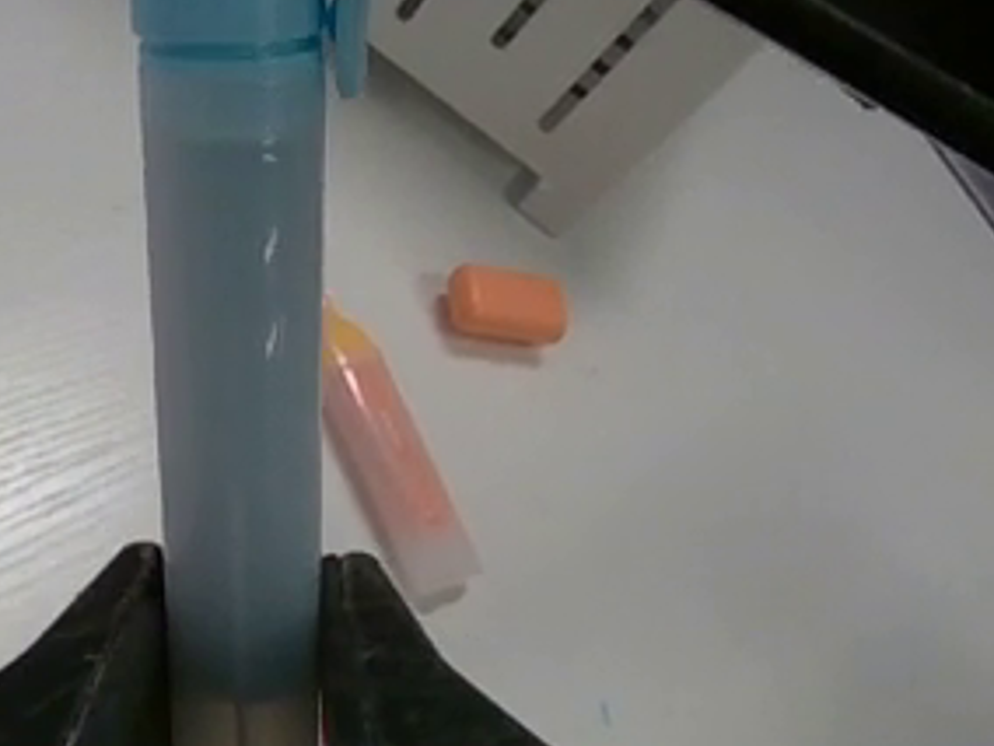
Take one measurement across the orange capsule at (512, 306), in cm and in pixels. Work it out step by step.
True size ≈ 4.3 cm
Opposite edges: (445, 296), (566, 315)
Size in the image = √((566 − 445)² + (315 − 296)²) = 122 px
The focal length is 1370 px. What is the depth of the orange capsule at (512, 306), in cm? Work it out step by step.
Depth = focal length × true size ÷ size in the image = 1370 × 4.3 ÷ 122 = 48.3 cm
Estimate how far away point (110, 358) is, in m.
0.394
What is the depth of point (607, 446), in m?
0.468
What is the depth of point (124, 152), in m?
0.430
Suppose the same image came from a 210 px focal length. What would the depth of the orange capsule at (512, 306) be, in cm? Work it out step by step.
Depth = focal length × true size ÷ size in the image = 210 × 4.3 ÷ 122 = 7.4 cm
